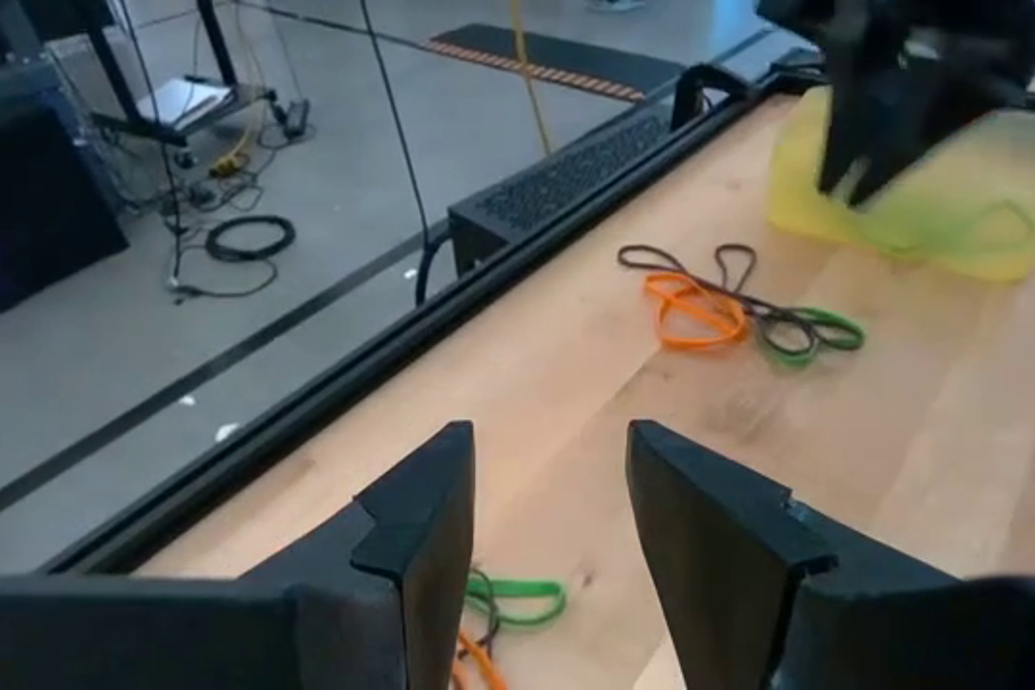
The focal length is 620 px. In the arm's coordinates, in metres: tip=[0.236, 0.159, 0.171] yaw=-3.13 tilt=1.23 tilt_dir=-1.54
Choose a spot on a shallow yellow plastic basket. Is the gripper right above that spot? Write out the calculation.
Shallow yellow plastic basket: pixel (980, 207)
Going straight down, the gripper lands: below the image
Offset right in the image ≈ 0.291 m
Offset up in the image ≈ 0.285 m
Image right, in the arm's axes = (cos(yaw), sin(yaw)) = (cos(-3.13), sin(-3.13)) = (-1.000, -0.012)
Image up, in the arm's axes = (-sin(yaw), cos(yaw)) = (0.012, -1.000)
Move = offset right · image right + offset up · image up = 0.291 · (-1.000, -0.012) + 0.285 · (0.012, -1.000) = (-0.288, -0.288) m
Goal = tip + move = (0.236, 0.159) + (-0.288, -0.288) = (-0.052, -0.129) m
Length of the move = √((-0.288)² + (-0.288)²) = 0.407 m
Lined up (within 0.02 m)? 0.407 ≥ 0.02, so no
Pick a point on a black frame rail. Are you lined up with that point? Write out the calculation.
Black frame rail: pixel (137, 533)
Going straight down, the gripper lands: below the image
Offset right in the image ≈ -0.189 m
Offset up in the image ≈ 0.099 m
Image right, in the arm's axes = (cos(yaw), sin(yaw)) = (cos(-3.13), sin(-3.13)) = (-1.000, -0.012)
Image up, in the arm's axes = (-sin(yaw), cos(yaw)) = (0.012, -1.000)
Move = offset right · image right + offset up · image up = -0.189 · (-1.000, -0.012) + 0.099 · (0.012, -1.000) = (0.190, -0.097) m
Goal = tip + move = (0.236, 0.159) + (0.190, -0.097) = (0.426, 0.062) m
Length of the move = √(0.190² + (-0.097)²) = 0.213 m
Lined up (within 0.02 m)? 0.213 ≥ 0.02, so no
